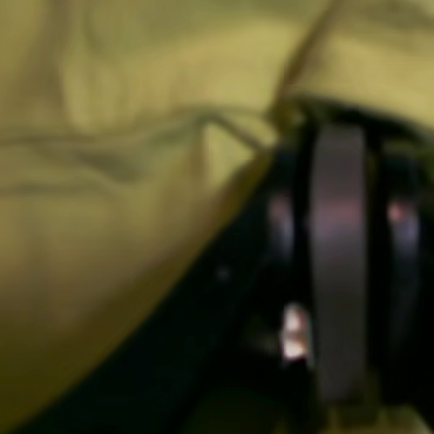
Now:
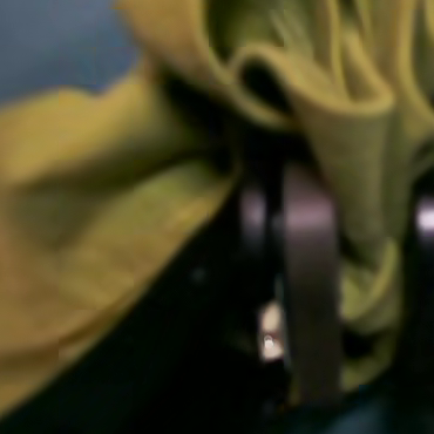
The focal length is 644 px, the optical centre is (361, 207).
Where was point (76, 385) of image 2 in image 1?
on the gripper
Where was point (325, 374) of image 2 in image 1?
on the gripper
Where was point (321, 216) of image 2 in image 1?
moved
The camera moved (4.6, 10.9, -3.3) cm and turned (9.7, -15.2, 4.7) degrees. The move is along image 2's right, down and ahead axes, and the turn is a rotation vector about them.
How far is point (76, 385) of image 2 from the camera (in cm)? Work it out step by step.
Match in image 1: it moves with the camera, so can't triangulate
Depth ~ 6.4 cm
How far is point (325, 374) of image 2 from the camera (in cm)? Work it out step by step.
Match in image 1: it moves with the camera, so can't triangulate
Depth ~ 9.7 cm
